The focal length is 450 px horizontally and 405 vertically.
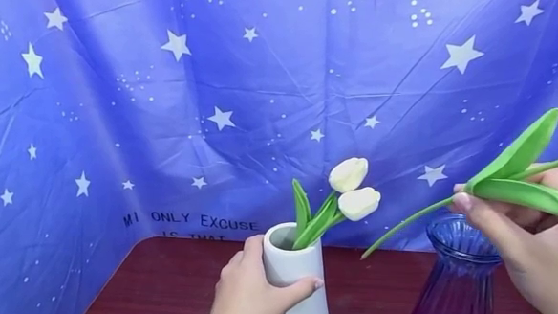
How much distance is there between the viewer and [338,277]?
2.451 ft

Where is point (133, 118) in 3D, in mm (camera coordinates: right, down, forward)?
(-234, -68, 726)

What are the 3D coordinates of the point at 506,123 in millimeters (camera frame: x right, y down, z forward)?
(328, -53, 667)

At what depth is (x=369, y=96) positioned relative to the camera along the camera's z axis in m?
0.64

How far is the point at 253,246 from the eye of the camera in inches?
20.64

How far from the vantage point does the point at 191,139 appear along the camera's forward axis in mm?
742

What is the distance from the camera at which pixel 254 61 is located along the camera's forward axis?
643mm

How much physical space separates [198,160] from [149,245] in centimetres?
23.6

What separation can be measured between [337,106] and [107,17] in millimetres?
346

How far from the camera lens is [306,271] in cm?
52.6

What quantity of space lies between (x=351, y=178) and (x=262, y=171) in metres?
0.29

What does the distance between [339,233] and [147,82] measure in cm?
41.9

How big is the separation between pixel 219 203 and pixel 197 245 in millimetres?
121

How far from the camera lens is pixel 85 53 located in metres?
0.66

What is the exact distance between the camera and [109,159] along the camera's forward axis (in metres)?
0.76

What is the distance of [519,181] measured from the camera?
1.002ft

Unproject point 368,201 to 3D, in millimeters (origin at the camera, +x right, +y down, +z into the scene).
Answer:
(93, 51, 468)

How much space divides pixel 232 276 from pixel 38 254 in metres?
0.26
